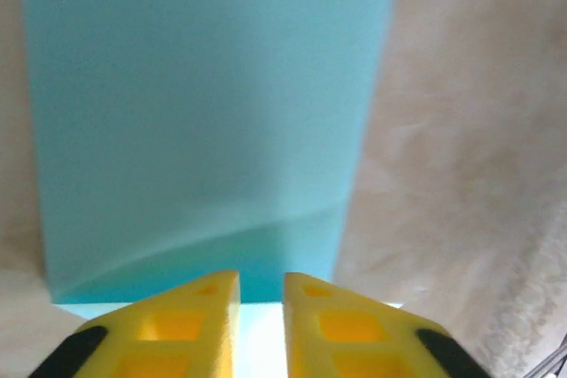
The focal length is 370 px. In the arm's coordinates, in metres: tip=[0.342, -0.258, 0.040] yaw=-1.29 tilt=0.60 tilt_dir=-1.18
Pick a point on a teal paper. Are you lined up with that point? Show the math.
Teal paper: at (204, 57)
Going straight down, the gripper lands at: (214, 240)
Offset right in the image ≈ -0.001 m
Offset up in the image ≈ 0.055 m
Image right, in the arm's axes = (cos(yaw), sin(yaw)) = (cos(-1.29), sin(-1.29)) = (0.277, -0.961)
Image up, in the arm's axes = (-sin(yaw), cos(yaw)) = (0.961, 0.277)
Move = offset right · image right + offset up · image up = -0.001 · (0.277, -0.961) + 0.055 · (0.961, 0.277) = (0.053, 0.016) m
Goal = tip + move = (0.342, -0.258) + (0.053, 0.016) = (0.395, -0.242) m
Distance to move = √(0.053² + 0.016²) = 0.055 m
Lined up (within 0.02 m)? 0.055 ≥ 0.02, so no
